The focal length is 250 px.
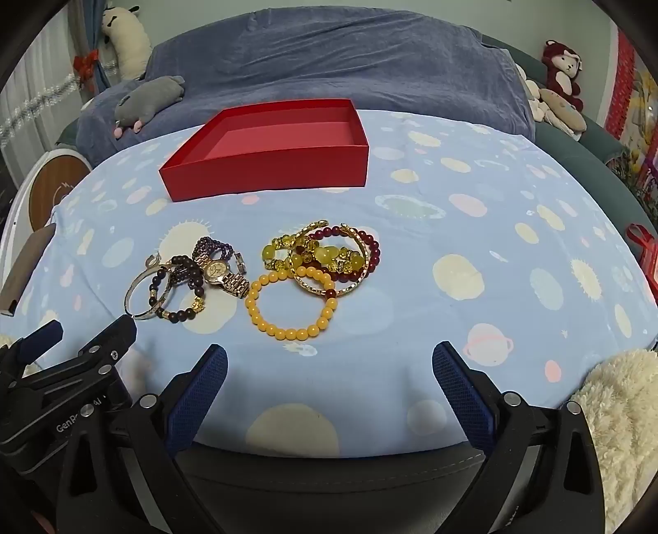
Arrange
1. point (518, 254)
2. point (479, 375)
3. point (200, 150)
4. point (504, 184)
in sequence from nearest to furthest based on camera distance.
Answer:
point (479, 375) < point (518, 254) < point (504, 184) < point (200, 150)

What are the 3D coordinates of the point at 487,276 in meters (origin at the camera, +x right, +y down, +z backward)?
(0.134, 0.000, -0.189)

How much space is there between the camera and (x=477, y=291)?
0.180 m

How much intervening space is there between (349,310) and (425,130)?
1.333ft

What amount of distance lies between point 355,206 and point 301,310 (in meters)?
0.125

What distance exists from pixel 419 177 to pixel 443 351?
0.800 ft

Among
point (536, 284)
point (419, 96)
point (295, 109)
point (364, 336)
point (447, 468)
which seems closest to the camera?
point (447, 468)

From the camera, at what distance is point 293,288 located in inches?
7.27

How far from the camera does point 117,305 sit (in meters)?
0.173

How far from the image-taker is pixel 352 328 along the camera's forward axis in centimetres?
16.4

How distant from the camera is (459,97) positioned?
80.3cm

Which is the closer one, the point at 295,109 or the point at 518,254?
the point at 518,254

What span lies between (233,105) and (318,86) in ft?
1.109

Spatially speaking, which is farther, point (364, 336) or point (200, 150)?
point (200, 150)

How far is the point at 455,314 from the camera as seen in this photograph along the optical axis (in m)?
0.168

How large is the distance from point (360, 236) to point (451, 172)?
0.645 ft

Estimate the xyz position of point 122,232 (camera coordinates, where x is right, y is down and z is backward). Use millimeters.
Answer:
(-259, -55, -236)

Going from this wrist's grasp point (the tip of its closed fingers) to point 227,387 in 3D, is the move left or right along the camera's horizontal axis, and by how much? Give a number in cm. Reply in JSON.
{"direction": "left", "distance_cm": 6.5}

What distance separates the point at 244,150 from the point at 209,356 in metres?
0.341

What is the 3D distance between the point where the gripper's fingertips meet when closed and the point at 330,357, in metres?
0.026

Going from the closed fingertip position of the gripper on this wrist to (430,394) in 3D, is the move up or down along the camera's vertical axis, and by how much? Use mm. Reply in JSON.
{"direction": "down", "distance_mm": 34}

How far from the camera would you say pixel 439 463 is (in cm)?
10.6

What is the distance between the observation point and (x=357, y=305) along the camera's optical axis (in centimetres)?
17.5

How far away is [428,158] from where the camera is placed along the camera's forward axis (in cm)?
32.0

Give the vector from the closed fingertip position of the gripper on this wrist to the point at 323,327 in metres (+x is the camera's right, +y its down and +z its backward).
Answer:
(-0.006, -0.004, -0.032)

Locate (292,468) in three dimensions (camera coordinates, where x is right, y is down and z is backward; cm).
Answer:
(-2.1, 10.5, -10.9)

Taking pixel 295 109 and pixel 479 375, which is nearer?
pixel 479 375
